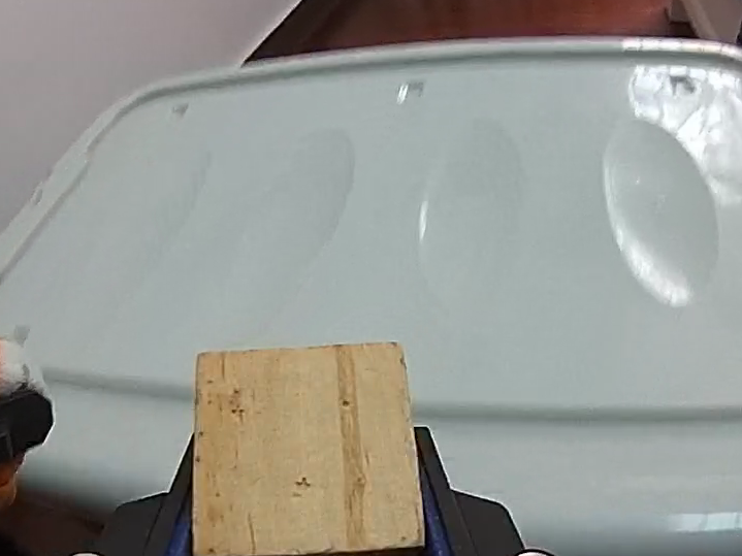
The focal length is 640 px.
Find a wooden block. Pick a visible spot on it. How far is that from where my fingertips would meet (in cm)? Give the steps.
Where the fingertips would meet: pixel (318, 472), depth ~ 12.9 cm
Wooden block: pixel (303, 455), depth ~ 9.7 cm
Ahead = object depth - fingertip depth = 9.7 - 12.9 = -3.2 cm
Right of the fingertips ~ -0.3 cm
Down from the fingertips ~ -1.2 cm
Straight-line distance = sqrt(ahead**2 + right**2 + down**2) = sqrt((-3.2)**2 + (-0.3)**2 + (-1.2)**2) = 3.4 cm
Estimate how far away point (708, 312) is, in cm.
27.9
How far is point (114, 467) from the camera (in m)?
0.298
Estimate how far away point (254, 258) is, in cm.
39.9
